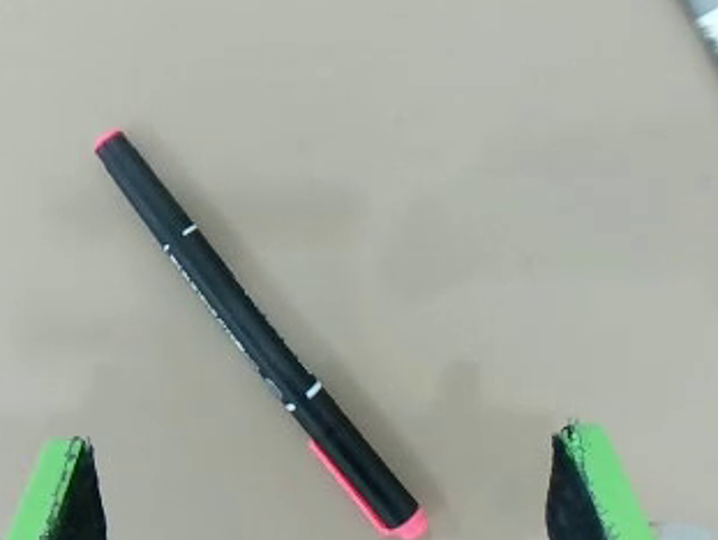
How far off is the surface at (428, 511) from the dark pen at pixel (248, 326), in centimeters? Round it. 7 cm
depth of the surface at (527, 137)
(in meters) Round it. 0.21 m
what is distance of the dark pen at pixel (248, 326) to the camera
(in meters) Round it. 0.21 m
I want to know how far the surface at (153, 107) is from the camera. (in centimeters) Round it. 21 cm
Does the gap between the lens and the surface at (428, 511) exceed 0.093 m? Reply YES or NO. YES
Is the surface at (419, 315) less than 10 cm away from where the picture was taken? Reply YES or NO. NO
